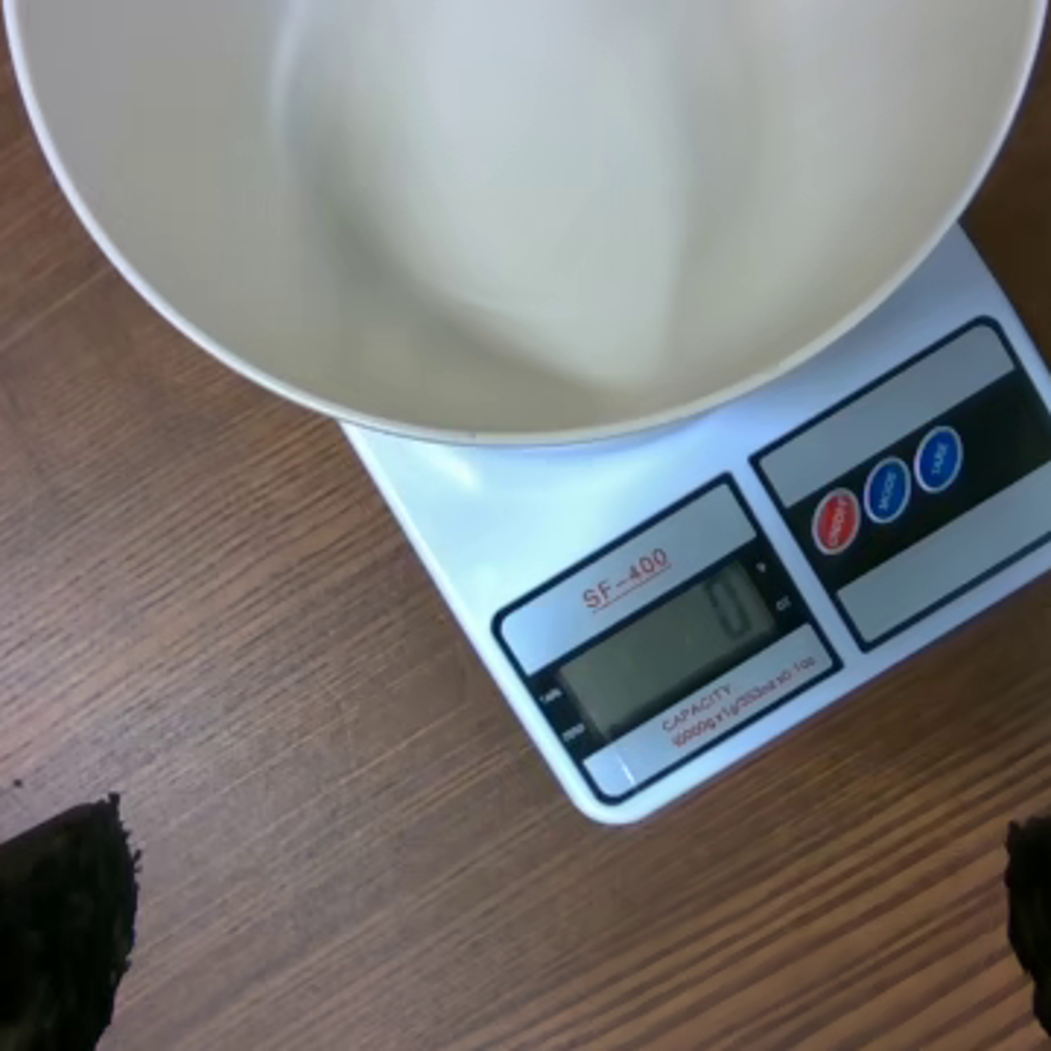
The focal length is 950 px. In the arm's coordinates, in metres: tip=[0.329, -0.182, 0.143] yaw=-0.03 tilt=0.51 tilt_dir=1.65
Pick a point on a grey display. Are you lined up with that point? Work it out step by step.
Grey display: at (713, 623)
Spot straight below the gripper: (620, 695)
Offset right in the picture ≈ 0.023 m
Offset up in the picture ≈ 0.017 m
Picture right, in the arm's axes = (cos(yaw), sin(yaw)) = (cos(-0.03), sin(-0.03)) = (1.000, -0.030)
Picture up, in the arm's axes = (-sin(yaw), cos(yaw)) = (0.030, 1.000)
Move = offset right * picture right + offset up * picture up = 0.023 * (1.000, -0.030) + 0.017 * (0.030, 1.000) = (0.024, 0.016) m
New position = tip + move = (0.329, -0.182) + (0.024, 0.016) = (0.353, -0.166) m
Distance to move = sqrt(0.024^2 + 0.016^2) = 0.029 m
Lined up (within 0.02 m)? 0.029 >= 0.02, so no
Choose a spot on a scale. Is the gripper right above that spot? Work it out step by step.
Scale: at (693, 570)
Spot straight below the gripper: (620, 695)
Offset right in the picture ≈ 0.017 m
Offset up in the picture ≈ 0.030 m
Picture right, in the arm's axes = (cos(yaw), sin(yaw)) = (cos(-0.03), sin(-0.03)) = (1.000, -0.030)
Picture up, in the arm's axes = (-sin(yaw), cos(yaw)) = (0.030, 1.000)
Move = offset right * picture right + offset up * picture up = 0.017 * (1.000, -0.030) + 0.030 * (0.030, 1.000) = (0.018, 0.029) m
New position = tip + move = (0.329, -0.182) + (0.018, 0.029) = (0.347, -0.153) m
Distance to move = sqrt(0.018^2 + 0.029^2) = 0.034 m
Lined up (within 0.02 m)? 0.034 >= 0.02, so no
